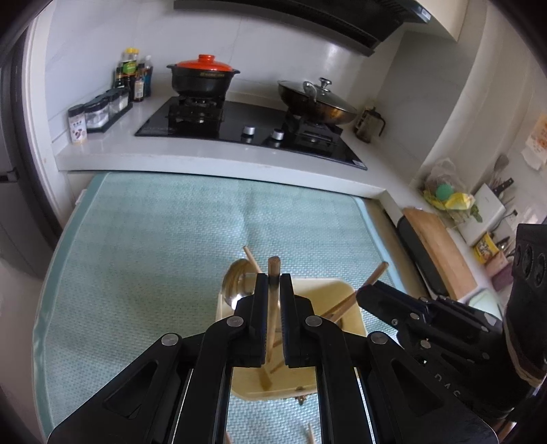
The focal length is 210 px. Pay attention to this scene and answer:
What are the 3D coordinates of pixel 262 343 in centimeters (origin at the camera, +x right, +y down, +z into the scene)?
(-0.3, 4.4, 7.1)

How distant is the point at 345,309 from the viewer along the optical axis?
0.23 metres

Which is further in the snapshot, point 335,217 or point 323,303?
point 335,217

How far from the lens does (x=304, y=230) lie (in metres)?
0.48

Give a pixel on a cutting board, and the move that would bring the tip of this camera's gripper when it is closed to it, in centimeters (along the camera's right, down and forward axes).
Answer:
(441,249), offset (48.3, 3.1, 32.6)

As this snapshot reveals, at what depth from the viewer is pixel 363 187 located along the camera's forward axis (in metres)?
0.60

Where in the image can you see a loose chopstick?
(310, 434)

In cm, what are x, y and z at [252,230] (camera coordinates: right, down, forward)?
(-4.0, 0.8, 43.2)

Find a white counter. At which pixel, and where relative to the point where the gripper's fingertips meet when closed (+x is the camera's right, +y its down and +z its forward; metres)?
(205, 160), offset (-0.156, -0.189, 0.333)

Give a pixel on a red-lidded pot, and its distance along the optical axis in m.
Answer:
[203, 78], 0.500 m

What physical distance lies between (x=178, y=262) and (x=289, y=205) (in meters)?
0.29

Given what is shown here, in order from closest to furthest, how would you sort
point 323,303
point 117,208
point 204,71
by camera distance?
point 323,303
point 117,208
point 204,71

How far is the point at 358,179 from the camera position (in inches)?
23.89

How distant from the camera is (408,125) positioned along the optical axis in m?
0.73

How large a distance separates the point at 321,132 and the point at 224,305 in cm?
70.3

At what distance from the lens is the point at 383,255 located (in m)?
0.49

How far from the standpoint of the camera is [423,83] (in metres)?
0.59

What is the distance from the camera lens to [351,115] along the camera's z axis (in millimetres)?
631

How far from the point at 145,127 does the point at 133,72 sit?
1.244 feet

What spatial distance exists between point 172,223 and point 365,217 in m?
0.51

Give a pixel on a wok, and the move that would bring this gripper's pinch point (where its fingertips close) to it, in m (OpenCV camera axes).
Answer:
(318, 102), offset (0.143, -0.416, 0.430)

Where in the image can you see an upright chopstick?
[274,264]

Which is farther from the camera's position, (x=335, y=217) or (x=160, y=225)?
(x=335, y=217)
